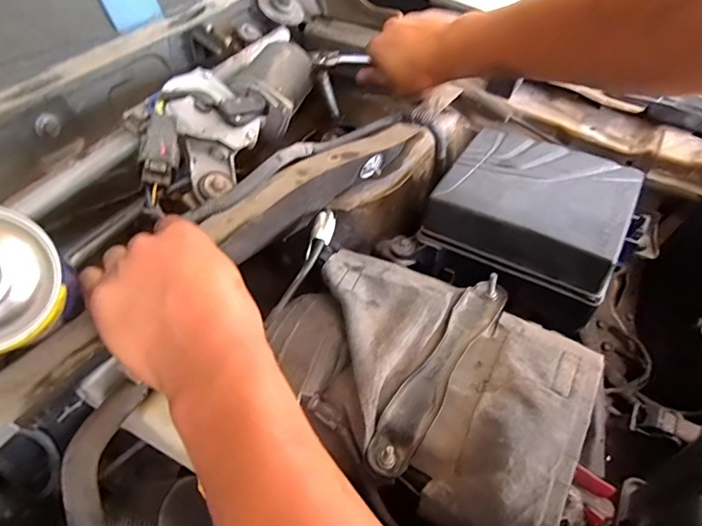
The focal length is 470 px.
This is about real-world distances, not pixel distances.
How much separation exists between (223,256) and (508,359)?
237 mm

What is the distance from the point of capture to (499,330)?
0.398m

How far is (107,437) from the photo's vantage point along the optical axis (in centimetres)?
28.7

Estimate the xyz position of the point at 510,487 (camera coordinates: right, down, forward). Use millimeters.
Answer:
(104, 147, 304)

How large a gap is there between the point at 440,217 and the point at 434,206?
0.014 metres

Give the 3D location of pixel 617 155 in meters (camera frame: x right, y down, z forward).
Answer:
(0.295, -0.120, 0.516)

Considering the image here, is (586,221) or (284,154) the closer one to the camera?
(284,154)

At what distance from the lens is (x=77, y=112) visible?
0.461 m

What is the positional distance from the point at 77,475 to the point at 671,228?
2.239ft

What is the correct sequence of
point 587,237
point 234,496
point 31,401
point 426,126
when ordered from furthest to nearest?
point 426,126 > point 587,237 > point 31,401 > point 234,496

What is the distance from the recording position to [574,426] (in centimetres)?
33.7

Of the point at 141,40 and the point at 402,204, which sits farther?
the point at 402,204

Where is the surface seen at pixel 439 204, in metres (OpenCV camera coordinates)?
(0.089, -0.058, 0.467)

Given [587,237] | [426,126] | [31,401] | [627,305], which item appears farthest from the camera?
[627,305]

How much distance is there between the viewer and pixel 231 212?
14.17 inches

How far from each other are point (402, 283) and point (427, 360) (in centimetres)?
7.6

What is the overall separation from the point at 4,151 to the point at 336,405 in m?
0.370

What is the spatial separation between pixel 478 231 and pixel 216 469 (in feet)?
1.098

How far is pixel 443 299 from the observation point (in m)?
0.415

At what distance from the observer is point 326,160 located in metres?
0.424

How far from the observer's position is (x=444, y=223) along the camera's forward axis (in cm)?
47.9

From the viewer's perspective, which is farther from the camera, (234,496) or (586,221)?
(586,221)

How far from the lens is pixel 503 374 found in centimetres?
36.7
